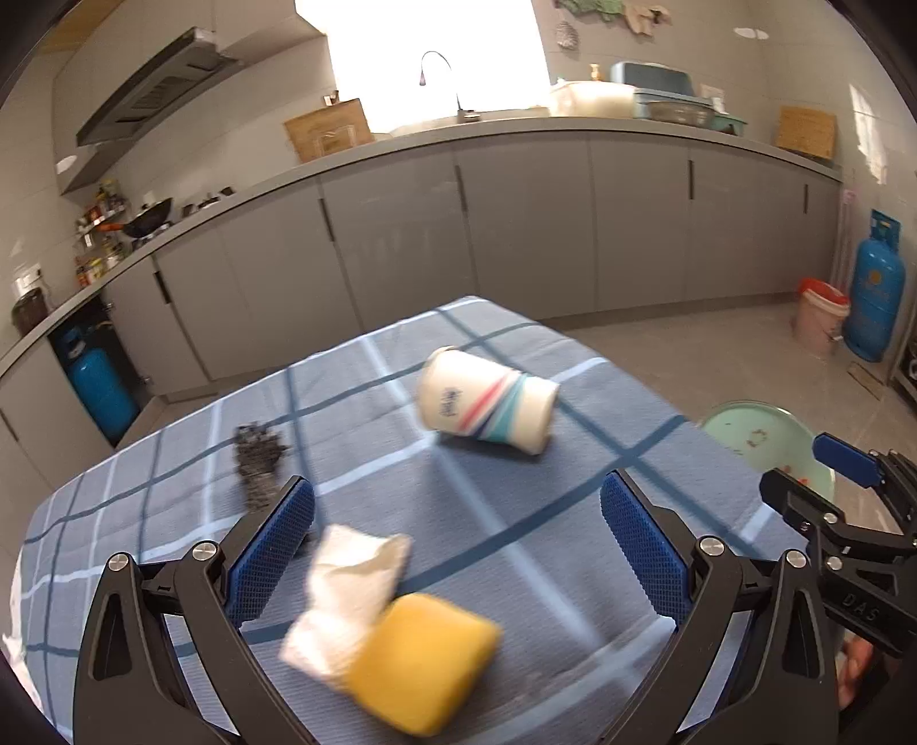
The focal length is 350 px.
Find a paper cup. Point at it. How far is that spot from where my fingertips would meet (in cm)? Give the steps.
Where the fingertips would meet: pixel (453, 468), depth ≈ 13.1 cm
Paper cup: pixel (466, 394), depth ≈ 23.4 cm
Ahead = object depth - fingertip depth = 23.4 - 13.1 = 10.3 cm
Right of the fingertips ≈ 0.8 cm
Down from the fingertips ≈ -2.3 cm
Total distance = √(ahead² + right² + down²) = √(10.3² + 0.8² + (-2.3)²) = 10.6 cm
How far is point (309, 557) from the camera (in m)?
0.204
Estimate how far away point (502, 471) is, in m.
0.242
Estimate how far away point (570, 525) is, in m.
0.197
